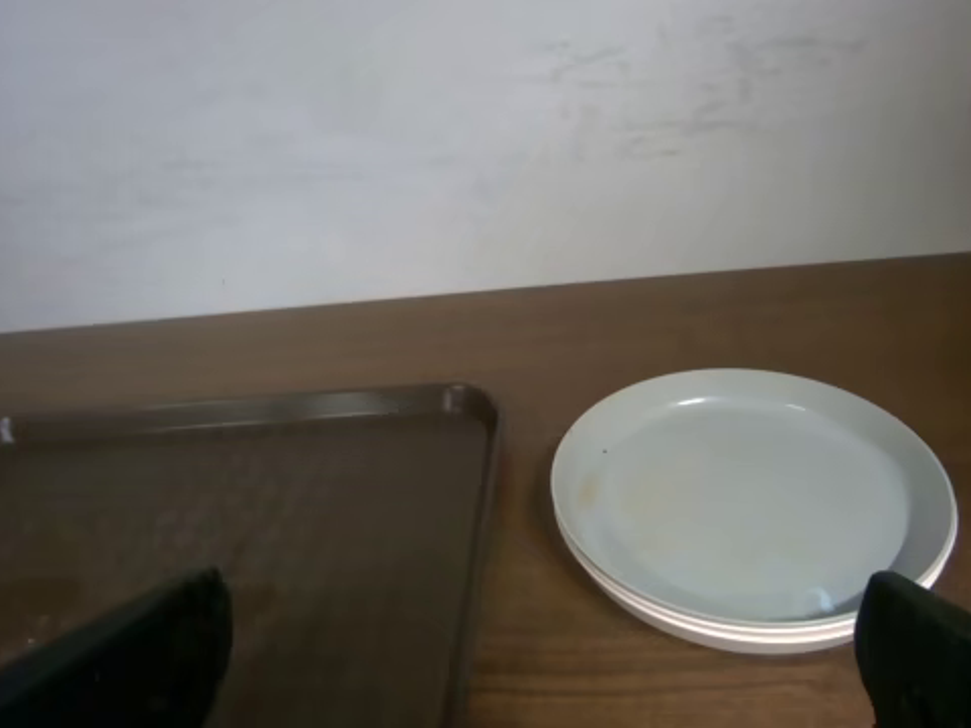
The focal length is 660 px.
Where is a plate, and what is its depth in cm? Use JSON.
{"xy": [751, 488], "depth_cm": 34.0}
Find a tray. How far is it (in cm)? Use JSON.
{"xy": [318, 492], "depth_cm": 38.6}
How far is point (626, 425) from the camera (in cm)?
38.7
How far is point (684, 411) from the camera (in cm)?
39.6
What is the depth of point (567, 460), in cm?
35.4
